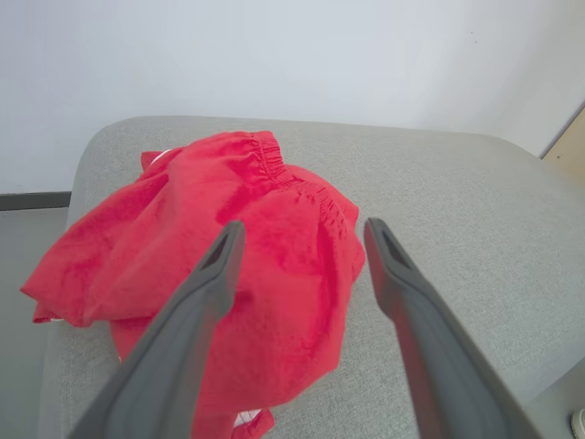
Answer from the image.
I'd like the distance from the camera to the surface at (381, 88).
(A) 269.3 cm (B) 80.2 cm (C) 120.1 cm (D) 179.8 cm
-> (B) 80.2 cm
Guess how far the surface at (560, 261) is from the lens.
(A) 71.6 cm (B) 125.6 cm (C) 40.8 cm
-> (C) 40.8 cm
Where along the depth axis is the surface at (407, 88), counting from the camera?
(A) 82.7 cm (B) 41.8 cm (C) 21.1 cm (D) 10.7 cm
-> (A) 82.7 cm
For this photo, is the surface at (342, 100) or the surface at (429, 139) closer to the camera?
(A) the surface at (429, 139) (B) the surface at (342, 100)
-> (A) the surface at (429, 139)
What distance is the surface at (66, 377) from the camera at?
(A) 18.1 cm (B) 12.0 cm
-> (A) 18.1 cm
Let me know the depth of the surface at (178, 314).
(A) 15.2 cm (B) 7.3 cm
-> (B) 7.3 cm
